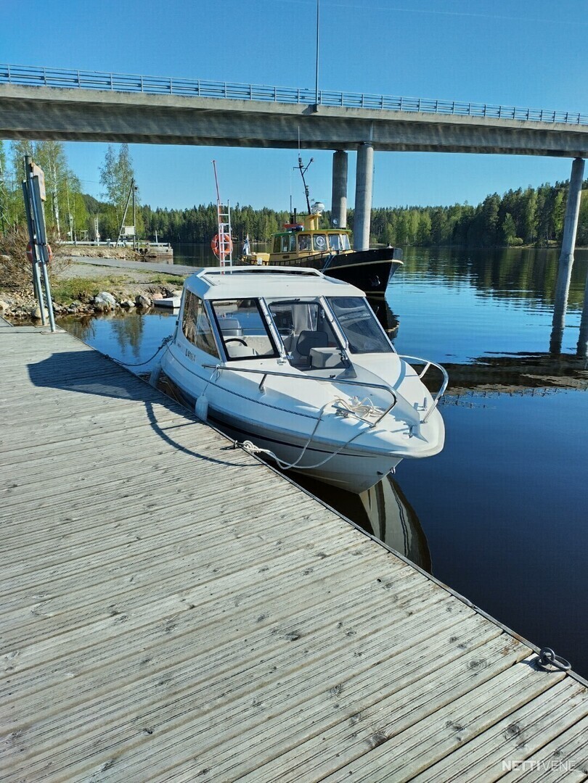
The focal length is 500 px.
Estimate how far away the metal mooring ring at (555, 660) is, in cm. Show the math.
Endpoints: (539, 650), (570, 670)
Actual size ≈ 20.2 cm
Size in pixels = √((570 - 539)² + (670 - 650)²) = 37 px
Distance from the camera = focal length × actual size / size in pixels = 500 × 20.2 / 37 = 273.0 cm
